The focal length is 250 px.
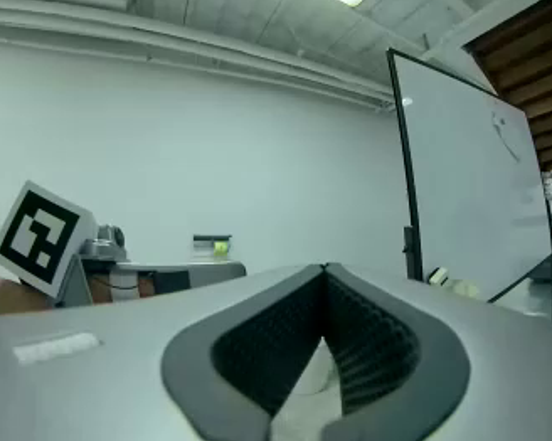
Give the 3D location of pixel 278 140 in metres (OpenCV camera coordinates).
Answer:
(0.011, -0.753, 2.356)

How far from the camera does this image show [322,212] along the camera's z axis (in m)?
2.485

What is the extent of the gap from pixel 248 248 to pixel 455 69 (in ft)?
8.826

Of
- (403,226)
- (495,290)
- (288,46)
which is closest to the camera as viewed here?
(495,290)

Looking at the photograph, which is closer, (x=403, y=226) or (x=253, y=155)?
(x=253, y=155)

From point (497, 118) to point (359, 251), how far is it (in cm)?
195.7

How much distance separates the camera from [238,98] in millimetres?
2224

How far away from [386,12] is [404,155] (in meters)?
1.856

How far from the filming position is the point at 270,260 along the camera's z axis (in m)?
2.275

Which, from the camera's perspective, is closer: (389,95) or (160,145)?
(160,145)

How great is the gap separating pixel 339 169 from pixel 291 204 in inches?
26.32

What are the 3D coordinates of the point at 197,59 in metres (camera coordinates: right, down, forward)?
(-0.786, -1.420, 2.026)

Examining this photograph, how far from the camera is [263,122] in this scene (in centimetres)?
230.4

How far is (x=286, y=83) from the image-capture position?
224.2cm

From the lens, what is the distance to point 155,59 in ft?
5.967

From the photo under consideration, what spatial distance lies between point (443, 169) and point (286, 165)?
1797mm

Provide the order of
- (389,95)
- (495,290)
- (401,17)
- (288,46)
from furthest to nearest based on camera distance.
(389,95)
(288,46)
(401,17)
(495,290)

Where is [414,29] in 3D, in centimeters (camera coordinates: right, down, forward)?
(125.5, -170.3, 164.9)

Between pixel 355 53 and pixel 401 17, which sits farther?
pixel 355 53

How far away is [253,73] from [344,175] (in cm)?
141.9

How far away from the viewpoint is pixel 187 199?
2.068 metres

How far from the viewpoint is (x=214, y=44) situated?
5.729 feet

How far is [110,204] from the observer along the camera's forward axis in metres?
1.873
